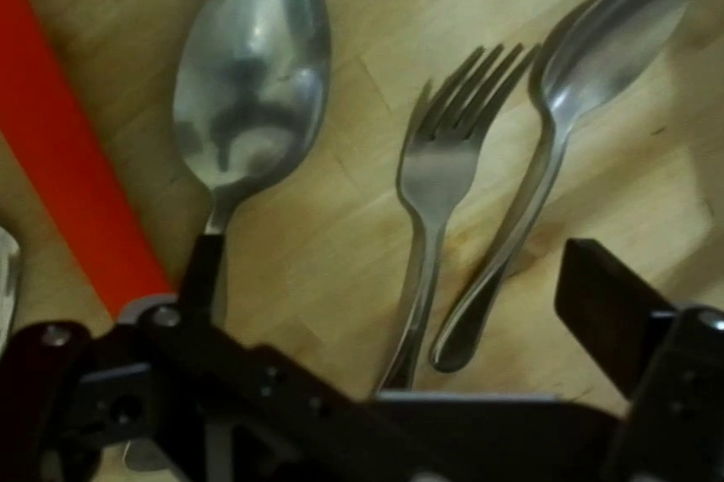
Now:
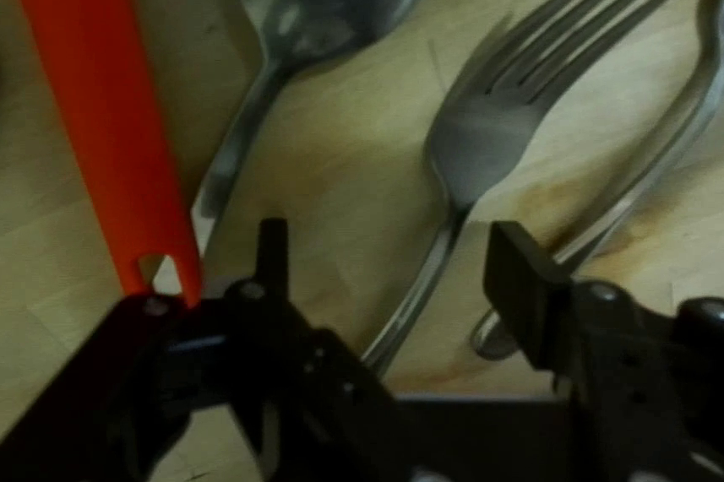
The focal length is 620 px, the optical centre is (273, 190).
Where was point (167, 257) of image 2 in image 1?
hidden
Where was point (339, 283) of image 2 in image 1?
[310, 336]
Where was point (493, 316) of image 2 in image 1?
[441, 337]
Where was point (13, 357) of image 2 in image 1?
hidden
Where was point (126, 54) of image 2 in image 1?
[115, 216]
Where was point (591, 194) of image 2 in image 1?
[492, 231]
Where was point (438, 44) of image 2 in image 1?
[343, 154]
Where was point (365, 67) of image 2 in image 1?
[292, 180]
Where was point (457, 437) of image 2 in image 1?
on the gripper
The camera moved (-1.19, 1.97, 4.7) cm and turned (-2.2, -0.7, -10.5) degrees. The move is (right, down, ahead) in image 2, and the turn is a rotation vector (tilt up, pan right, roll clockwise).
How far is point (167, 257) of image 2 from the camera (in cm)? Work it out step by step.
Match in image 1: hidden, so can't triangulate
Estimated depth ≈ 15.0 cm
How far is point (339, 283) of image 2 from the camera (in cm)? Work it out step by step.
Match in image 1: (310, 336)
Lens distortion: small
With the camera's turn undone = (310, 336) rotated by (2.2, 0.7, 10.5) degrees = (292, 316)
Disparity in x = 292 − 339 = -47 px
Pixels from centre = 292 − 273 = 19 px
Depth = (focal length × move right − pixels from centre × move ahead) / disparity = (620 × (-1.19) − 19 × 4.7) / (-47) = (-737.8 − 89.3) / (-47) = -827.1 / (-47) = 17.6 cm
